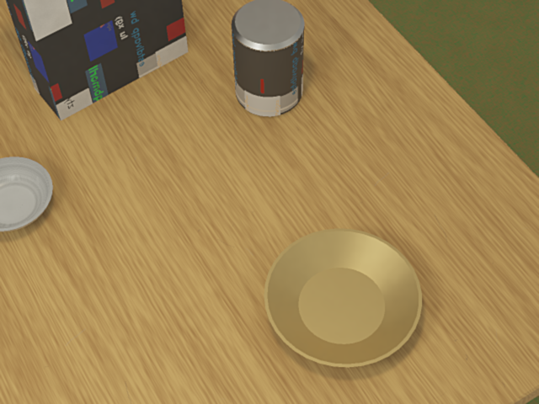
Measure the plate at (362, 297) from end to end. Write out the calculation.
Physical span ≈ 14.4 cm
Endpoints: (264, 297), (421, 297)
Apparent span = 421 - 264 = 157 px
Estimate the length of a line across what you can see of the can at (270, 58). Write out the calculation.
Physical span ≈ 7.1 cm
Endpoints: (233, 58), (302, 58)
Apparent span = 302 - 233 = 69 px
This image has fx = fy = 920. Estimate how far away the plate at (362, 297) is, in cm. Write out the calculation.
Distance = focal length · physical span / apparent span = 920 · 14.4 / 157 = 84.4 cm
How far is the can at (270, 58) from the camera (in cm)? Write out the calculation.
Distance = focal length · physical span / apparent span = 920 · 7.1 / 69 = 94.7 cm
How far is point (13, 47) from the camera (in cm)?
106.3
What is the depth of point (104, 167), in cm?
96.4
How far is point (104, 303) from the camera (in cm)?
87.2
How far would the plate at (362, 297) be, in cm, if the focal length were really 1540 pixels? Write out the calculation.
Distance = focal length · physical span / apparent span = 1540 · 14.4 / 157 = 141.2 cm
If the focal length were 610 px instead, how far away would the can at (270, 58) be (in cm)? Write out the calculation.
Distance = focal length · physical span / apparent span = 610 · 7.1 / 69 = 62.8 cm
